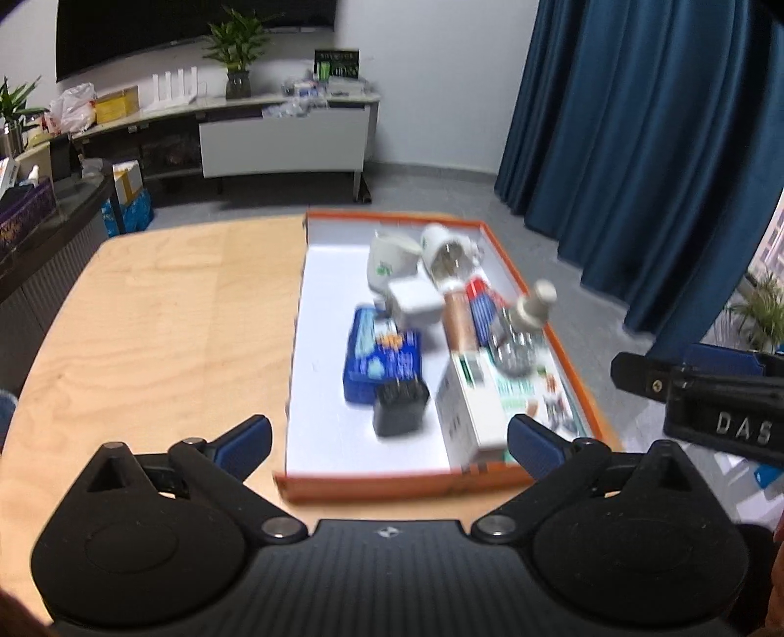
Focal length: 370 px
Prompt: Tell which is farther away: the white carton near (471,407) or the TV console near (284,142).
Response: the TV console

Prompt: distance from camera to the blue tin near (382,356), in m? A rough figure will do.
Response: roughly 0.28 m

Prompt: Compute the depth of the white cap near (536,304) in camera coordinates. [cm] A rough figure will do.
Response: roughly 23 cm

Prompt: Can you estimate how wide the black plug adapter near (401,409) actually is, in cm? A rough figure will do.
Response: roughly 3 cm

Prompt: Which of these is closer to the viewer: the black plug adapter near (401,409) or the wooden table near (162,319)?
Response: the black plug adapter

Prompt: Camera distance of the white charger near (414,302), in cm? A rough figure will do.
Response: roughly 29 cm

